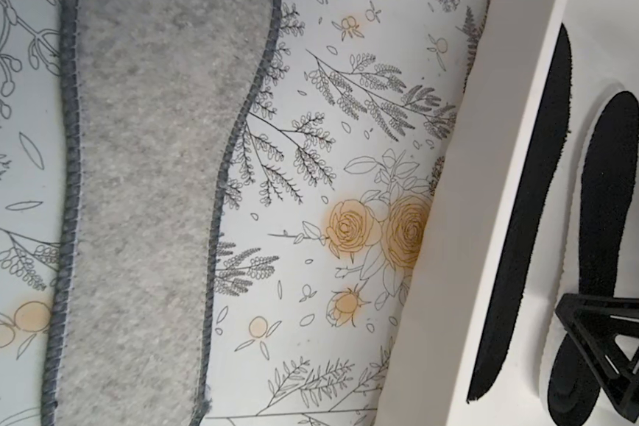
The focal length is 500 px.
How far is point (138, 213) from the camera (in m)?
0.203
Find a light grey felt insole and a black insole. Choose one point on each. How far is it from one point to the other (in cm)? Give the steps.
Light grey felt insole: pixel (174, 29), depth ≈ 20.8 cm
Black insole: pixel (552, 118), depth ≈ 32.2 cm
Offset in the image plane ≈ 20.4 cm
Depth offset = 32.2 - 20.8 = 11.4 cm
Straight-line distance = sqrt(offset in the image plane^2 + depth offset^2) = sqrt(20.4^2 + 11.4^2) = 23.4 cm
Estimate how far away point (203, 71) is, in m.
0.215
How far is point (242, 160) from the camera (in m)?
0.228
